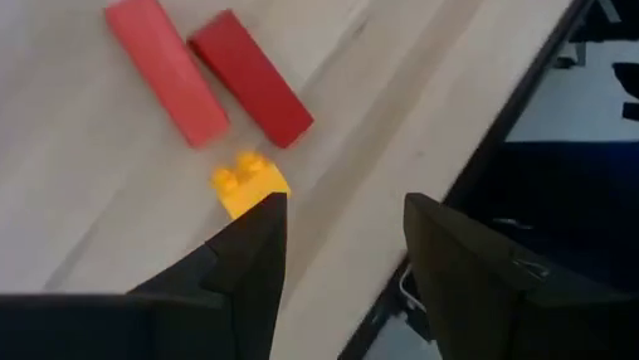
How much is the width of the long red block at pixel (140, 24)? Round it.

0.02 metres.

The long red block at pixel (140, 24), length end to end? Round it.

0.07 metres.

